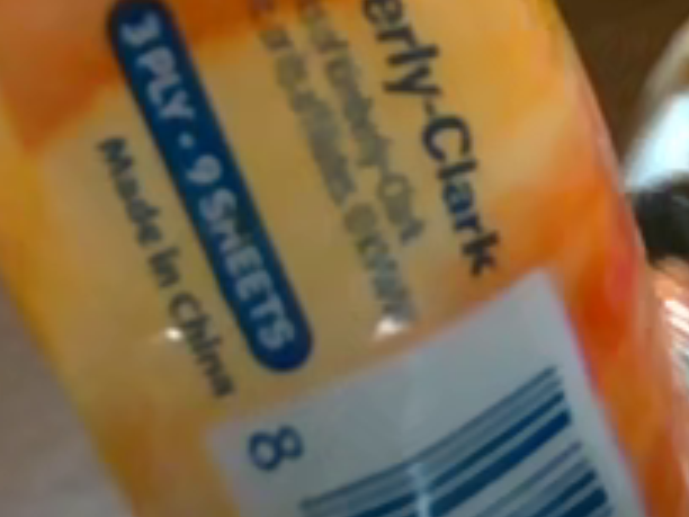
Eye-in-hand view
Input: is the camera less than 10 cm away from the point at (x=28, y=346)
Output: No.
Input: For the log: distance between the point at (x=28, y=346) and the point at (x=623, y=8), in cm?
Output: 11.2 cm.
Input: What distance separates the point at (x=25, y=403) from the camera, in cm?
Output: 19.9 cm.
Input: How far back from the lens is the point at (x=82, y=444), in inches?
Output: 7.9 in.
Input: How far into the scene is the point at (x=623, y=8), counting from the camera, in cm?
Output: 15.4 cm.
